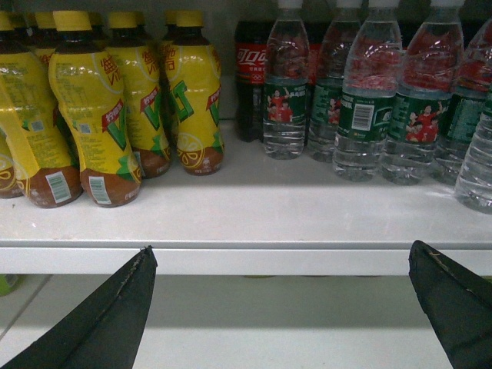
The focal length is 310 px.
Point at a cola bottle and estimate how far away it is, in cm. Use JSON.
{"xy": [250, 84], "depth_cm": 48.1}
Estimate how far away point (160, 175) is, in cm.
43.5
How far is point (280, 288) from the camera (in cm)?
57.6
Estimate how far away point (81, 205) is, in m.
0.369
